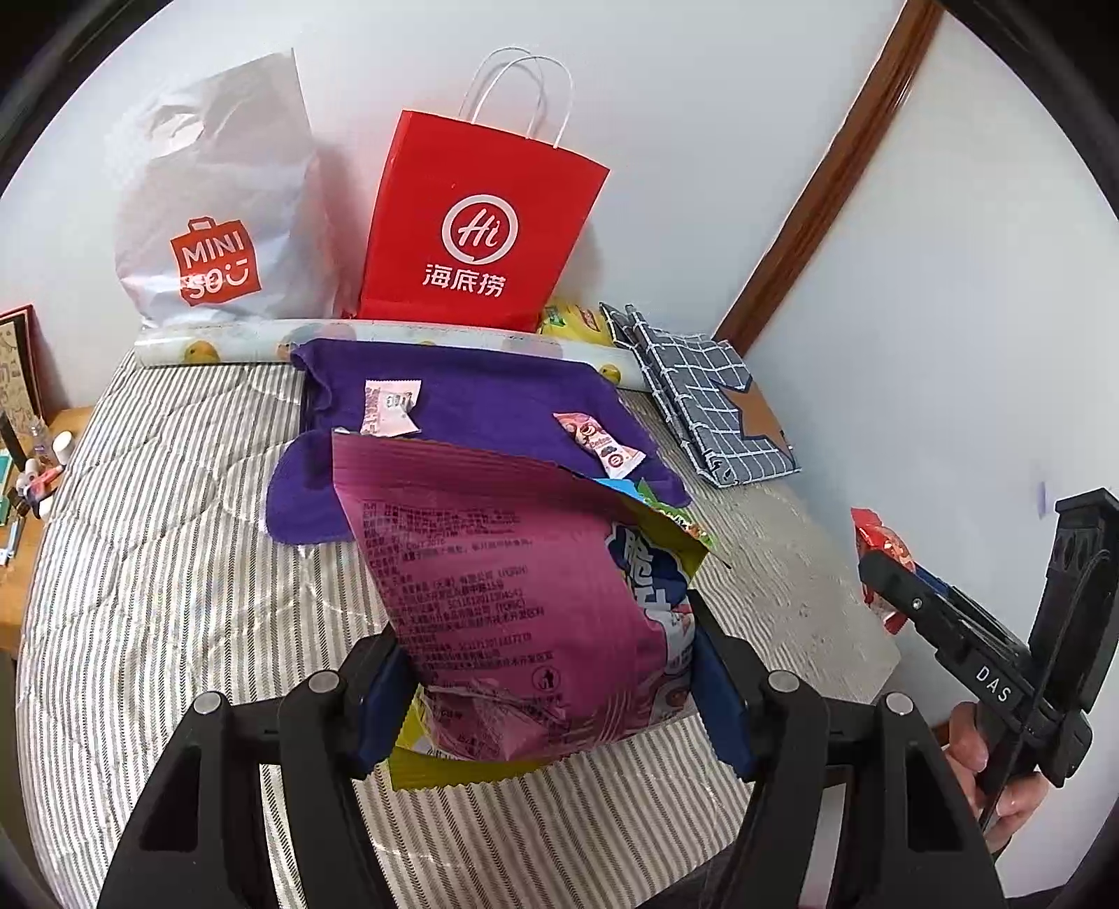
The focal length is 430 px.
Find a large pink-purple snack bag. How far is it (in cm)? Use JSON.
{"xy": [530, 642], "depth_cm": 8.4}
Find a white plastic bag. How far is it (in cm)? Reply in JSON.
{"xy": [246, 187], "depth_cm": 23.0}
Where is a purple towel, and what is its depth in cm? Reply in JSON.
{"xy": [480, 399], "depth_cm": 43.9}
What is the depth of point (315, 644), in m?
0.217
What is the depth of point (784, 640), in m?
0.364
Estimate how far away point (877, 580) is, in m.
0.159
